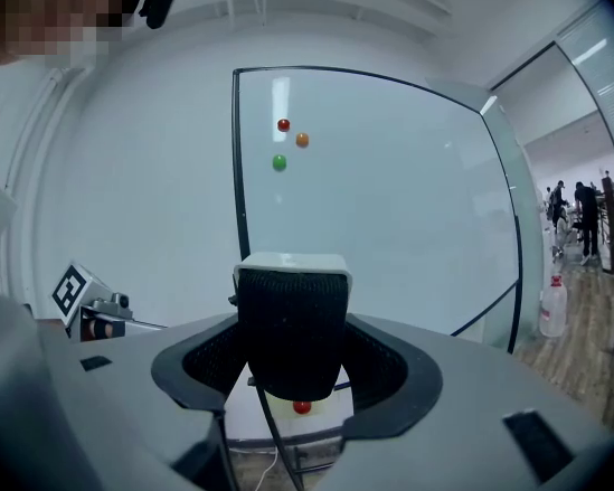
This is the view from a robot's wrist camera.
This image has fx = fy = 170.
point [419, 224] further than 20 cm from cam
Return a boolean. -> true
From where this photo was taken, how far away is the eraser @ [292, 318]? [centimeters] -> ~8.3 cm
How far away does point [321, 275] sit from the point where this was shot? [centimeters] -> ~8.9 cm
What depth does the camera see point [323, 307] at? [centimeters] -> ~8.3 cm
